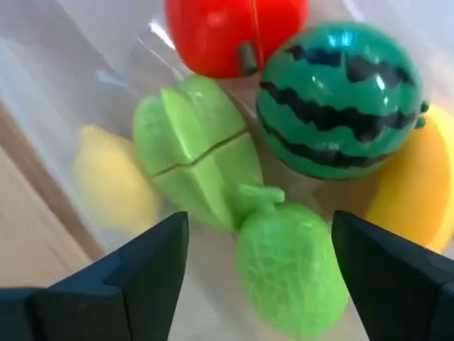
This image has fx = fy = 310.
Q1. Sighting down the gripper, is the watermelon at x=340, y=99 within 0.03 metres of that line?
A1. no

